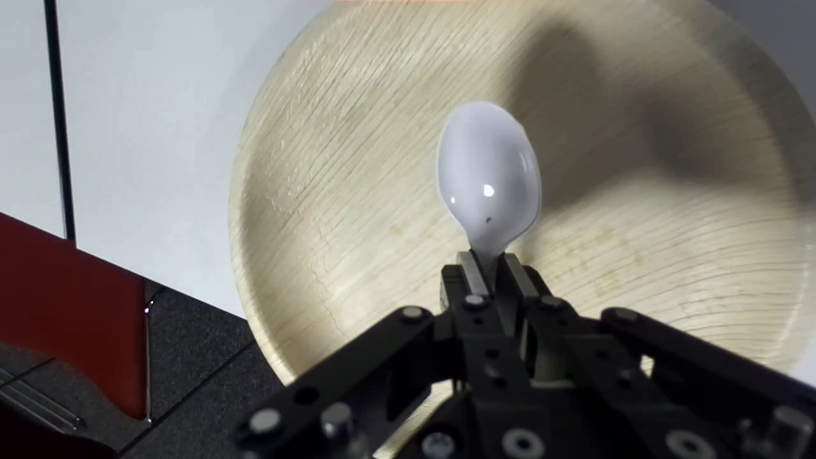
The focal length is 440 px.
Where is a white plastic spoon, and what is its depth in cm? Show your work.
Position in the image: (488, 168)
Edge pixels: (446, 205), (533, 152)
Span in pixels = sqrt((533 - 446)^2 + (205 - 152)^2) = 102 px
Actual span ≈ 3.8 cm
Distance from the camera = focal length * actual span / span in pixels = 440 * 3.8 / 102 = 16.4 cm
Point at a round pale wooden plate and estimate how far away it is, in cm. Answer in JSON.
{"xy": [299, 192], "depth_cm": 23.4}
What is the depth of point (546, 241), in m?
0.205
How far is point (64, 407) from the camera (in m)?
1.754
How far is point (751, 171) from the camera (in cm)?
17.1
